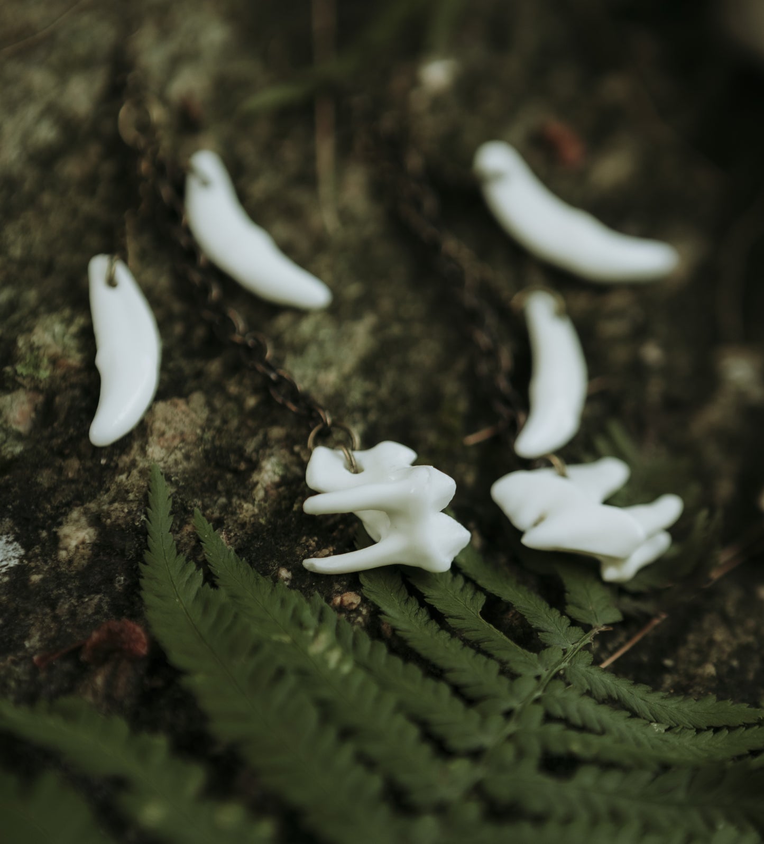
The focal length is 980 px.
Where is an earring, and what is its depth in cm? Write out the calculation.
Location: (282, 282)
Opposite edges: (130, 103), (427, 569)
Span in pixels = sqrt((427 - 130)^2 + (569 - 103)^2) = 553 px
True span ≈ 6.5 cm
Depth = focal length * true span / span in pixels = 980 * 6.5 / 553 = 11.5 cm
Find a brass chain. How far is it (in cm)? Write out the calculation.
Location: (206, 274)
Opposite edges: (128, 79), (355, 470)
Span in pixels = sqrt((355 - 128)^2 + (470 - 79)^2) = 452 px
True span ≈ 5.6 cm
Depth = focal length * true span / span in pixels = 980 * 5.6 / 452 = 12.1 cm
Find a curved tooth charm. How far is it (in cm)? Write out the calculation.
Location: (562, 223)
Opposite edges: (472, 166), (659, 277)
Span in pixels = sqrt((659 - 472)^2 + (277 - 166)^2) = 217 px
True span ≈ 3.0 cm
Depth = focal length * true span / span in pixels = 980 * 3.0 / 217 = 13.5 cm
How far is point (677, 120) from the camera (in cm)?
15.7
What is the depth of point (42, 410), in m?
0.109
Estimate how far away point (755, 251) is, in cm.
14.6
